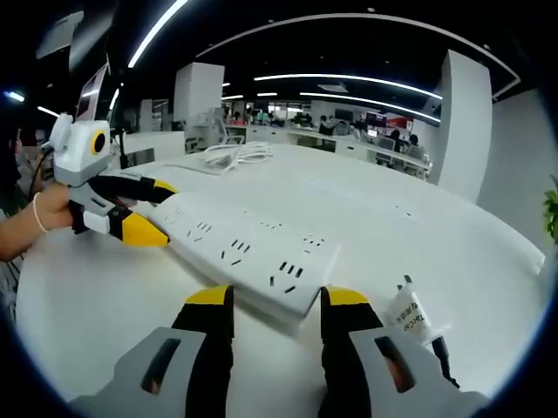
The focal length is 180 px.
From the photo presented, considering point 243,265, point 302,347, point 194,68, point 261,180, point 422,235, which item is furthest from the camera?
point 194,68

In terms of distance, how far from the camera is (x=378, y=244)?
0.217 metres

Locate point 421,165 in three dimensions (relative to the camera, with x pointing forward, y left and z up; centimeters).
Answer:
(200.4, -207.3, 61.9)

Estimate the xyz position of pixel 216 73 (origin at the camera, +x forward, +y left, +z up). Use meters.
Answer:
(3.721, 1.600, 3.582)

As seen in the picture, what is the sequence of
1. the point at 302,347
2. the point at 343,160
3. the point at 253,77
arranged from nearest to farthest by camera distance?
the point at 302,347 → the point at 343,160 → the point at 253,77

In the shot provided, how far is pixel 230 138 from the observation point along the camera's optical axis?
3.240 metres

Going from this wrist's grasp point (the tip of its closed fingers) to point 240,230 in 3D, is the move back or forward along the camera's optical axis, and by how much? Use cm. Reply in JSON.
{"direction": "forward", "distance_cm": 3.8}

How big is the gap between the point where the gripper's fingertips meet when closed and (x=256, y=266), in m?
0.030

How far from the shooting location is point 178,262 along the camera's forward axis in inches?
6.30

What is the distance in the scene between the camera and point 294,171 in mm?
495

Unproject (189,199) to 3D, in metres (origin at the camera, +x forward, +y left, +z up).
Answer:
(0.205, 0.106, 0.011)

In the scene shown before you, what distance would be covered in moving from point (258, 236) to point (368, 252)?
0.448 ft

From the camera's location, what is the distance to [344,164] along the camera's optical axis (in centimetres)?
69.8

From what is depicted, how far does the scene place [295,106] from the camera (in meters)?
4.556

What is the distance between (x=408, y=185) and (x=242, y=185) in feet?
1.920

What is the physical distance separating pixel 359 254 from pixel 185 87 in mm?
5125

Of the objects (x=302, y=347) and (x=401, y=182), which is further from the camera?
(x=401, y=182)

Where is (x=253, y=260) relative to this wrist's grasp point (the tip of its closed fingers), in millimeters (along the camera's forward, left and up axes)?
(10, 30, 15)

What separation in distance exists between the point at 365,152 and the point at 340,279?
234.3cm

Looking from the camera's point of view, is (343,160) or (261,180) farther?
(343,160)

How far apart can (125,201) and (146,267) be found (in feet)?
0.397

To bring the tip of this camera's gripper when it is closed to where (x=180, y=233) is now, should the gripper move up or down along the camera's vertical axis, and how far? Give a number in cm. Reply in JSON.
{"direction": "up", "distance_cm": 3.1}

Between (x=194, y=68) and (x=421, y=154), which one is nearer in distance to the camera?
(x=421, y=154)

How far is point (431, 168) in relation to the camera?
7.009 feet

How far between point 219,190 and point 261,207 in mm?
102

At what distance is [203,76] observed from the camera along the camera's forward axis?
138.64 inches

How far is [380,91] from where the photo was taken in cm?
374.5
